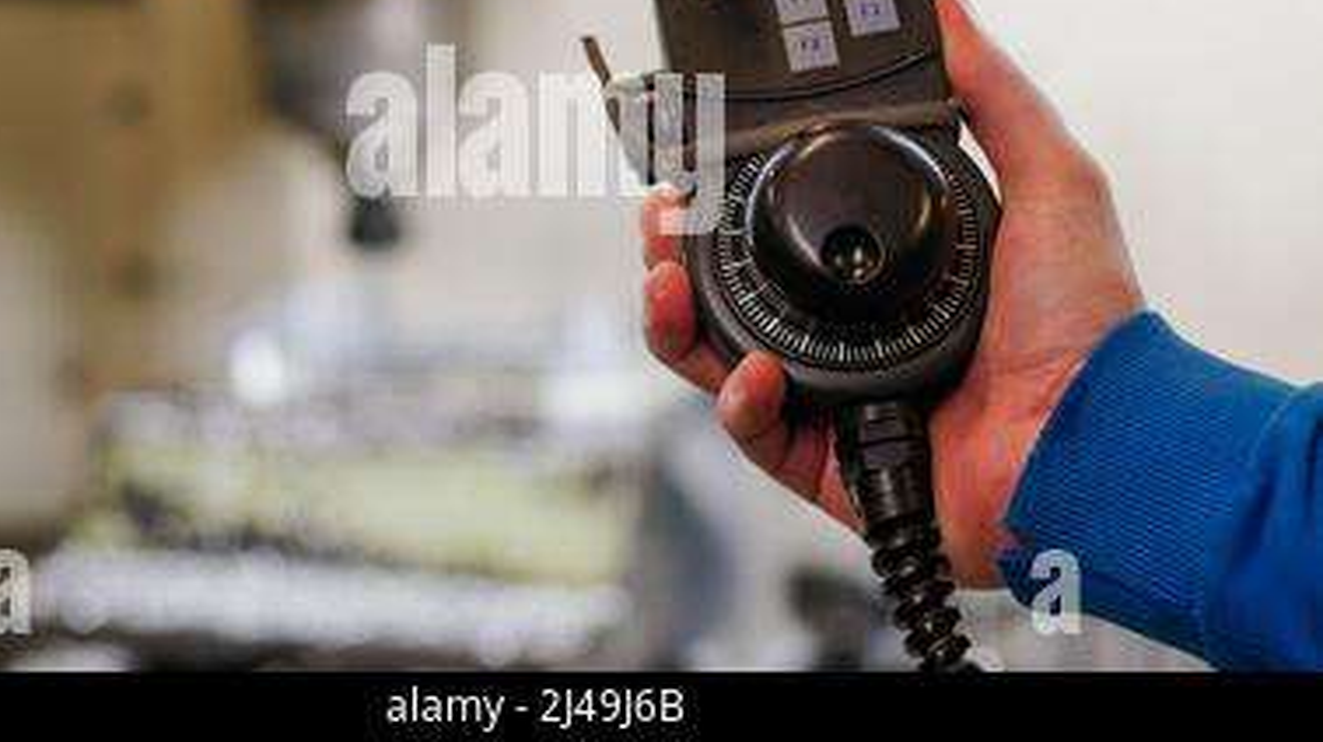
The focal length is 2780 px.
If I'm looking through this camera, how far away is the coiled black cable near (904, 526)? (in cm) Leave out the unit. 78.6
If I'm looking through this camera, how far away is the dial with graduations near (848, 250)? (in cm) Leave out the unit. 76.7
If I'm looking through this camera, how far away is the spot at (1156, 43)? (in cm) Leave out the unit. 88.0
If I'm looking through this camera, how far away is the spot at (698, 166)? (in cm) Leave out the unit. 80.0
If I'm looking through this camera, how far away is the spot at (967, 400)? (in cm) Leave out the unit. 80.6
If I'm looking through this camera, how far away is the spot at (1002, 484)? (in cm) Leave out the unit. 81.0
